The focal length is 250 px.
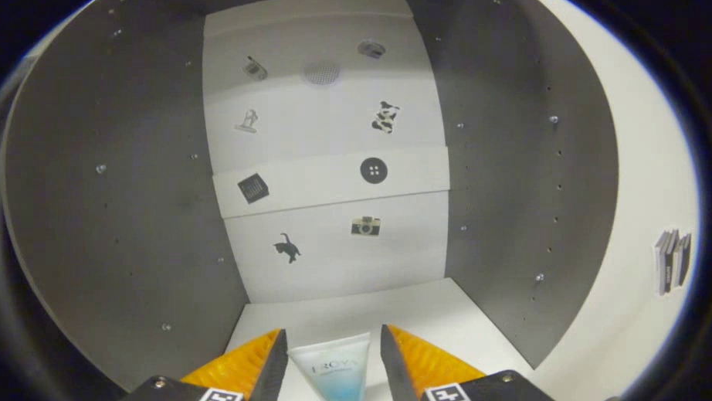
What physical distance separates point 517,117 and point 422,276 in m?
0.317

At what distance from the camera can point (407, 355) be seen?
0.097m

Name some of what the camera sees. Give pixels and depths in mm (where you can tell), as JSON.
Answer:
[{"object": "cabinet door", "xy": [639, 198]}, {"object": "book sticker", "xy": [673, 260]}, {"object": "white shelf strip", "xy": [330, 180], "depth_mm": 355}, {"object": "white cabinet floor", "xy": [445, 314], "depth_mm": 293}, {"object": "small translucent tube", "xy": [333, 376], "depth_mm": 122}]

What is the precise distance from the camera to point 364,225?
371 mm

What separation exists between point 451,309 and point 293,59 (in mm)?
476

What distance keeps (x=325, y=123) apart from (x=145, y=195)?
255 millimetres

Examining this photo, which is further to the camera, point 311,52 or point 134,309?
point 311,52

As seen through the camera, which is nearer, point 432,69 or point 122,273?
point 122,273

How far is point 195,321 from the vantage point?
0.200 meters

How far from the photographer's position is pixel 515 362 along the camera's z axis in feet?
0.581

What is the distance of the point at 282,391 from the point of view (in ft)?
0.588

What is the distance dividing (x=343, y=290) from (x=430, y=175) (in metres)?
0.250

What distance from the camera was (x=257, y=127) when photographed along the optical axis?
331mm

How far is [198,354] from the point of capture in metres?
0.178

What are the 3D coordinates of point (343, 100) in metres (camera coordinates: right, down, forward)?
(-0.016, -0.170, 0.345)

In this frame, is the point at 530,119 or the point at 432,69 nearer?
the point at 530,119

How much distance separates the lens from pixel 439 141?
0.370 meters

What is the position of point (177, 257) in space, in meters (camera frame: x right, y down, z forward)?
(-0.182, 0.061, 0.205)
